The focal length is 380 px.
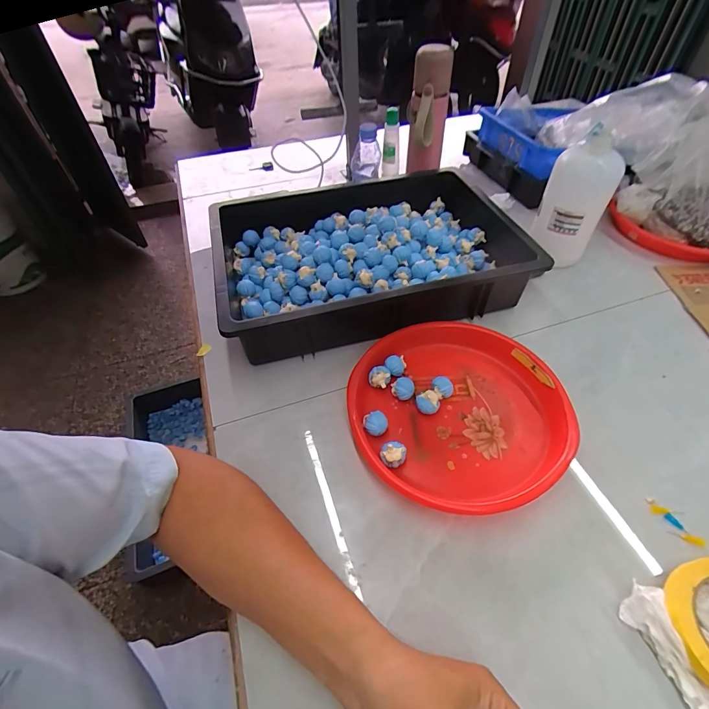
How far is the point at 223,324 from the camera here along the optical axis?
441 mm

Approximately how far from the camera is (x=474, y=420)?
1.510 ft

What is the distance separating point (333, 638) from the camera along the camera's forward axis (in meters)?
0.28

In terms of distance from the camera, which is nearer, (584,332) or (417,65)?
(584,332)

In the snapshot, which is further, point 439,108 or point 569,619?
point 439,108

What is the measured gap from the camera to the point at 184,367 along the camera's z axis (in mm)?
1437

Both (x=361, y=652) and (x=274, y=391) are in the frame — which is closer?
(x=361, y=652)

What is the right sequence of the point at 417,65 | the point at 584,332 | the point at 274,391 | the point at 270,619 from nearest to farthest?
the point at 270,619 < the point at 274,391 < the point at 584,332 < the point at 417,65

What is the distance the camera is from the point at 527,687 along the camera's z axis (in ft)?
1.00

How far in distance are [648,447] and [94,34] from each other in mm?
2695

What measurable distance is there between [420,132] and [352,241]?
10.10 inches

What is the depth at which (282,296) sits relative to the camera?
0.56 metres

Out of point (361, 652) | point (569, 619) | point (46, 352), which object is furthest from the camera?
point (46, 352)

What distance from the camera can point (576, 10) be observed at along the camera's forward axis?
1841 mm

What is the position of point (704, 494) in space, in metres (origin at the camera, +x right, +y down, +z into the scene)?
(0.364, 0.145, 0.396)

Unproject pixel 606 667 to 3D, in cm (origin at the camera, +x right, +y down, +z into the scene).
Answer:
(20.7, 25.7, 31.3)

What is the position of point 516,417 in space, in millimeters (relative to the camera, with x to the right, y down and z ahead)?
(196, 75, 459)

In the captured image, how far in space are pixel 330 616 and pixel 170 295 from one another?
1626mm

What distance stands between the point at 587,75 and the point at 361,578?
2.54 meters

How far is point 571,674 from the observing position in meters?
0.31

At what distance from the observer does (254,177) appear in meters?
0.89

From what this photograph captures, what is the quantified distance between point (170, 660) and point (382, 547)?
0.32m

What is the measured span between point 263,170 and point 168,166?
173.1 centimetres
